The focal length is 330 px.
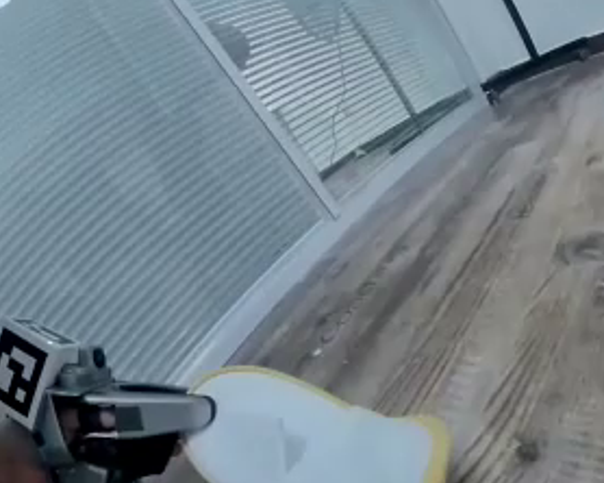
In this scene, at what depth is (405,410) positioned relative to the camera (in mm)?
224

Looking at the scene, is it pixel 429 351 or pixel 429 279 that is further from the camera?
pixel 429 279

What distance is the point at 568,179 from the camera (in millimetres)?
338

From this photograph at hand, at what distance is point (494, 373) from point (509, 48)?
176.9cm

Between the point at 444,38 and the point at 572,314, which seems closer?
the point at 572,314

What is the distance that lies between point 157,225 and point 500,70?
164.7 centimetres

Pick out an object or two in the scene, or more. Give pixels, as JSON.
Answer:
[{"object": "slipper", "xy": [300, 440]}]

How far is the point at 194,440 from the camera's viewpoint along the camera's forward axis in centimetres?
22.7

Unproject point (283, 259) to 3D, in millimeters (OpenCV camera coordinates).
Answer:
(-44, 43, 807)

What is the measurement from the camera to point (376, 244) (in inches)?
23.49

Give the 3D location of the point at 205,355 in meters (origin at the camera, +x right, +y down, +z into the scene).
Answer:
(-0.212, 0.227, 0.687)

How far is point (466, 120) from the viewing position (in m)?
1.190

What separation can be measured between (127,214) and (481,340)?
0.704 m

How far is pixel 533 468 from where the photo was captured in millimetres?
115

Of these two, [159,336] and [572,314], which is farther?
[159,336]

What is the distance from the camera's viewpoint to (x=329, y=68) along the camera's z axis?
97.8 centimetres

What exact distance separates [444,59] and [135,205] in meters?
1.208

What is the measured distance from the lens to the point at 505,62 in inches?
54.91
